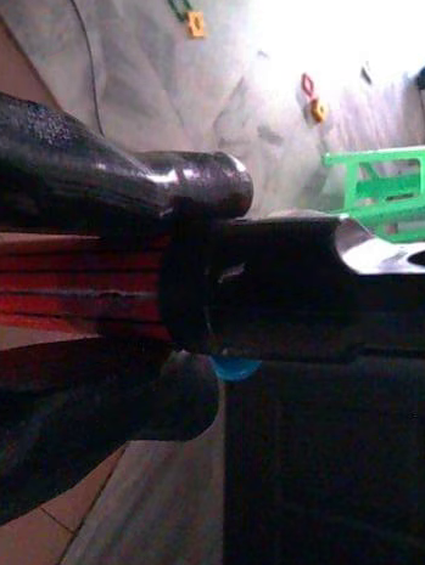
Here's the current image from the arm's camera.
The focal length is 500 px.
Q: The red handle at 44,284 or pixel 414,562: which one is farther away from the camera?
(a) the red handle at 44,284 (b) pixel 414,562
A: (b)
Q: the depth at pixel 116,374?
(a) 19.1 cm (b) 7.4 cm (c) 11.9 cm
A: (b)
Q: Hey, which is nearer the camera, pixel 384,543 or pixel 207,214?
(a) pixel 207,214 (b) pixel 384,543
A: (a)
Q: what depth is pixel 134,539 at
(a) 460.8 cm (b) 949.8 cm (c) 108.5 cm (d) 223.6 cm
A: (c)
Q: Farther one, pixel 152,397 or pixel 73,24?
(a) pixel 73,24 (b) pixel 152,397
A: (a)
